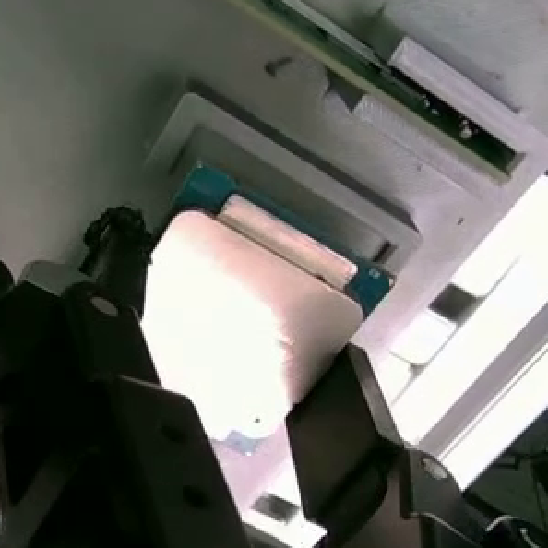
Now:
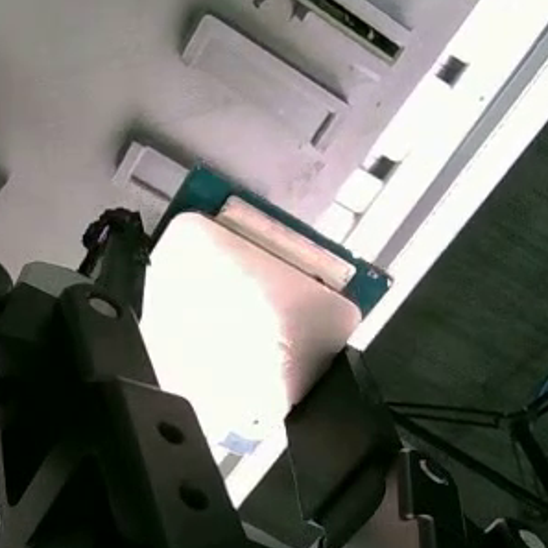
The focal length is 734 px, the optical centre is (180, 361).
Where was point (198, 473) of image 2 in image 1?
on the gripper
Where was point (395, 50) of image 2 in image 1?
[509, 159]
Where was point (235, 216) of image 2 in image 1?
moved
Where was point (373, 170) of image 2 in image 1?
[443, 309]
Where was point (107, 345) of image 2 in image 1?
on the gripper
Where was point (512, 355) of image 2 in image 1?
hidden
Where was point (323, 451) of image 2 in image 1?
on the gripper
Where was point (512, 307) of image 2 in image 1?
hidden
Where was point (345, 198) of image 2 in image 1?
[400, 347]
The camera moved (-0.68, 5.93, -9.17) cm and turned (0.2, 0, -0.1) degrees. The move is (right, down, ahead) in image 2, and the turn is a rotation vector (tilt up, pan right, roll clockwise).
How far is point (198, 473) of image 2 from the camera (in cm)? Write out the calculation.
Same point in image 1: it moves with the camera, so can't triangulate
Estimated depth ≈ 8.4 cm
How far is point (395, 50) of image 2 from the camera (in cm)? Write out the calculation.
Same point in image 1: (509, 159)
Lens distortion: small
Without the rotation = (509, 159) rotated by (-0.2, 0, 0.1) degrees = (509, 162)
Disparity in x = 509 - 395 = 114 px
Pixels from centre = 509 - 180 = 329 px
Depth = (focal length × move right - pixels from centre × move ahead) / disparity = (734 × (-0.68) - 329 × (-9.17)) / 114 = (-499.12 - (-3016.93)) / 114 = 2517.81 / 114 = 22.1 cm
